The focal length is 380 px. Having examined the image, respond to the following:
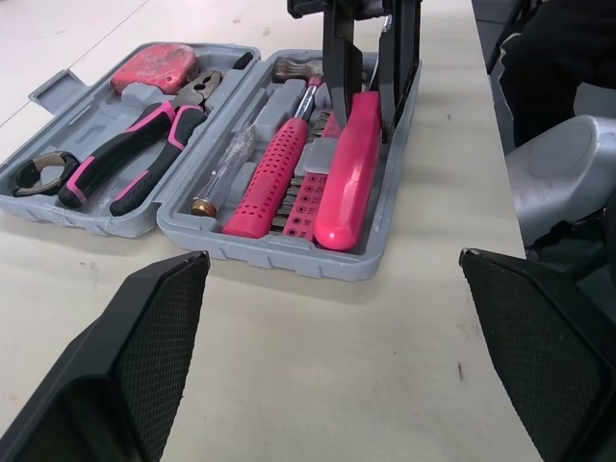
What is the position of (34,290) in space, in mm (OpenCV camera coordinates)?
(-148, 32, 207)

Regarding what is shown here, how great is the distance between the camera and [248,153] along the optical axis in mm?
234

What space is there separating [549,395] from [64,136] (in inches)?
11.85

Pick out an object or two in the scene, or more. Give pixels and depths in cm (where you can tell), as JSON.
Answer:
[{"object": "clear-handled screwdriver", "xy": [223, 173]}, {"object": "red tape measure", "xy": [154, 69], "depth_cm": 29.2}, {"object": "pliers", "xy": [114, 160], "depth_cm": 23.1}, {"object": "tool case", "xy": [279, 258], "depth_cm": 17.4}, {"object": "black tape roll", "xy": [34, 173], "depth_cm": 23.9}]

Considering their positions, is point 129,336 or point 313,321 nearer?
point 129,336

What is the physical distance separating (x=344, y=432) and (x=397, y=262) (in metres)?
0.081

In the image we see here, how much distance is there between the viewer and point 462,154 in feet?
0.768

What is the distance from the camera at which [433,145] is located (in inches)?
9.34

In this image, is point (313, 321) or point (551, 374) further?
point (313, 321)

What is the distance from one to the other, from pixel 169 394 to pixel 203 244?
0.117 metres

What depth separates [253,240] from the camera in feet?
0.579

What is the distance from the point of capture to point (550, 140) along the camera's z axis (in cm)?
34.3

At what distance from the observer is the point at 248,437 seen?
0.144m

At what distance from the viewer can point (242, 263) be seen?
0.199 metres

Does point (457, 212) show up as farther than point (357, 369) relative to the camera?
Yes

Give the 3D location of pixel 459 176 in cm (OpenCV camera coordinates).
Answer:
(8.8, -3.1, 22.0)

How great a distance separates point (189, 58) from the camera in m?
0.300

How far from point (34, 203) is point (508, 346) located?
9.34 inches
